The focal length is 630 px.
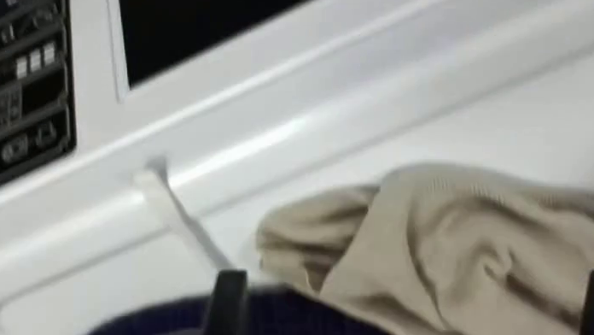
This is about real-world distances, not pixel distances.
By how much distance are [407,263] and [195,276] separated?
0.415ft

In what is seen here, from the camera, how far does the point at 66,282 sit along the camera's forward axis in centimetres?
35.6

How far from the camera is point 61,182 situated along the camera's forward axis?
0.342 m

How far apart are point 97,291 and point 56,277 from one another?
0.026m

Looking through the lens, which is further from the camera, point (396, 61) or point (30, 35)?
point (30, 35)

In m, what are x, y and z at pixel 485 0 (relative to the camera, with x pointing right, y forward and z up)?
(0.088, 0.301, 0.077)

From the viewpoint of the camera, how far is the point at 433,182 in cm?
34.2

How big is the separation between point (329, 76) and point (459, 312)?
15.5 cm

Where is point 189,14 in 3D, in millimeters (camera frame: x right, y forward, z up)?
(-63, 372, 88)

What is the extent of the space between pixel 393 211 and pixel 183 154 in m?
0.117

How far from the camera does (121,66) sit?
0.369 m

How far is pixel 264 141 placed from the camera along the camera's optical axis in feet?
1.026

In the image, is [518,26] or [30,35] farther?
[30,35]

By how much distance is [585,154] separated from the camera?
0.349m

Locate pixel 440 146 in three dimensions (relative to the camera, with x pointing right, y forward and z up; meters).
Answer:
(0.076, 0.333, 0.011)

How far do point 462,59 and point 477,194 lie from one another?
0.084 metres

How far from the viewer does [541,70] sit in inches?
12.21

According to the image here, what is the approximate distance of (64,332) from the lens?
384 millimetres

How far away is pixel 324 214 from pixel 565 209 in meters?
0.134

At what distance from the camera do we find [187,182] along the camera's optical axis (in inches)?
12.73
